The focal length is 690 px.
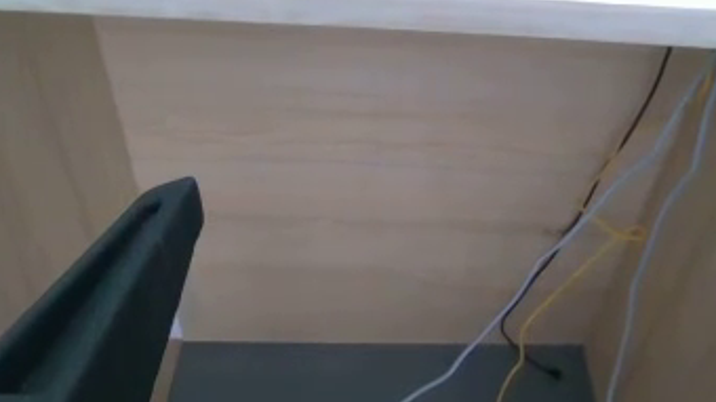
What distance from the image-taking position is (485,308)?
1.158 m

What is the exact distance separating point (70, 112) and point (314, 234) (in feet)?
1.313

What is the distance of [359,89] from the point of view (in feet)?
2.830

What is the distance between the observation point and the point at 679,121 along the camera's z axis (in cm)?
87.5

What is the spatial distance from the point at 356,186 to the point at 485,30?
68.2 centimetres

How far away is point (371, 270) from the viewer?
1093 mm

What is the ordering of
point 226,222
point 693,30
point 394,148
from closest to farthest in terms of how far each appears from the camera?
point 693,30
point 394,148
point 226,222

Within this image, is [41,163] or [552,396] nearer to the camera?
[41,163]

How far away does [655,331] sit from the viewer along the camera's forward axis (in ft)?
3.108

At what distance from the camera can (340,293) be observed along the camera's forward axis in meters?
1.137

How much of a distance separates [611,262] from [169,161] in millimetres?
675

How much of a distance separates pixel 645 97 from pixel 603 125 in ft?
0.204

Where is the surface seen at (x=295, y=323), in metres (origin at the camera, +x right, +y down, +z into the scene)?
(-0.106, 0.211, 1.194)

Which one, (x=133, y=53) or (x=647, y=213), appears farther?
(x=647, y=213)

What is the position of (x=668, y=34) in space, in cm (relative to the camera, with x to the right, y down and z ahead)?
(13.4, -7.2, 29.3)

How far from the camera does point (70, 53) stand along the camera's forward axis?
2.445 feet

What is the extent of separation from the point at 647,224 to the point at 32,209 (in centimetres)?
78.2

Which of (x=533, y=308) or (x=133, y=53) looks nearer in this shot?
(x=133, y=53)

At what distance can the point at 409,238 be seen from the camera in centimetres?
104.2

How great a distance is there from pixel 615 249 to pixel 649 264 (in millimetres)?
79

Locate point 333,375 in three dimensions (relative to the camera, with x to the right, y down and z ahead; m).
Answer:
(-0.041, 0.297, 1.171)

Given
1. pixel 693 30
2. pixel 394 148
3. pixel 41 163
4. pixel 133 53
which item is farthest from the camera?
pixel 394 148

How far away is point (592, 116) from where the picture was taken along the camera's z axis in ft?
2.897
